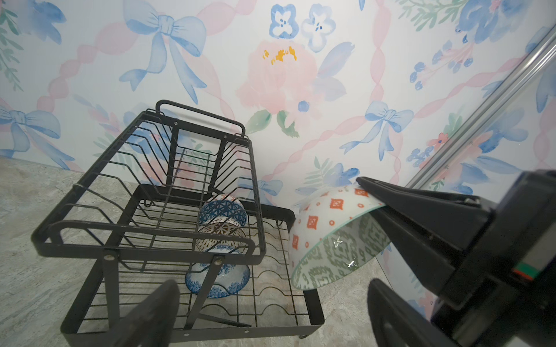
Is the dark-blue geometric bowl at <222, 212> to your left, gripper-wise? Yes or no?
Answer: Yes
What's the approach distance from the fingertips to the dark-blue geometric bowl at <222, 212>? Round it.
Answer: Approx. 0.29 meters.
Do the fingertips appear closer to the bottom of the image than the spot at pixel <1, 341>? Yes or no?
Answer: No.
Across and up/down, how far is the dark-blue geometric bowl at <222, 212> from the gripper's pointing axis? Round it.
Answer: Left: 0.11 meters, down: 0.16 meters.
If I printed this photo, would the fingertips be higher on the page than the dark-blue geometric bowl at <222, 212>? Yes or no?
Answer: No.
